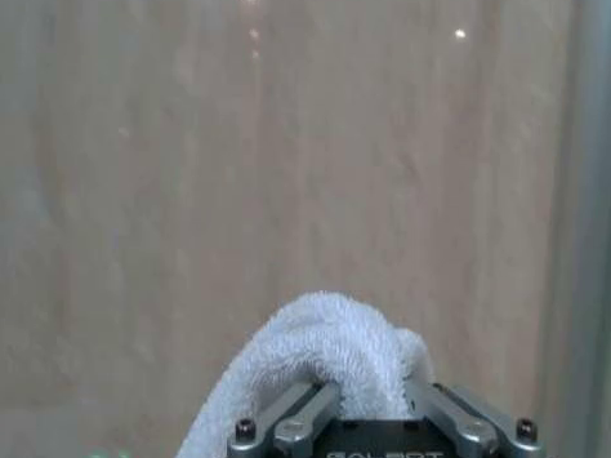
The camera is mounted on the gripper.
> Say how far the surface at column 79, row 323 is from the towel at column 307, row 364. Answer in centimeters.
24.6
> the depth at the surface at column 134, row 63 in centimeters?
34.2
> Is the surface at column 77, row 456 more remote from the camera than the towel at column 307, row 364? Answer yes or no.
Yes
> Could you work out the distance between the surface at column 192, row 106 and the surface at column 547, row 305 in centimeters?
34.8
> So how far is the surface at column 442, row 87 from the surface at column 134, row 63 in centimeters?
25.7
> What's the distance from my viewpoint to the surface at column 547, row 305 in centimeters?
37.9
